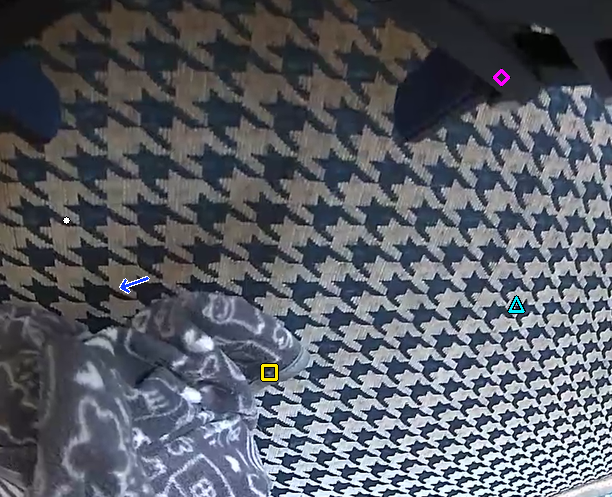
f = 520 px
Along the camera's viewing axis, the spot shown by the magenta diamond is 8.5 cm out.
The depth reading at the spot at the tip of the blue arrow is 22.4 cm.
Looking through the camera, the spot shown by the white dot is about 19.5 cm away.
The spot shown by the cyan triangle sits 29.3 cm from the camera.
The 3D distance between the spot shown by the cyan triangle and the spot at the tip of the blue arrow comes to 22.3 cm.
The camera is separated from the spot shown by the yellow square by 25.8 cm.
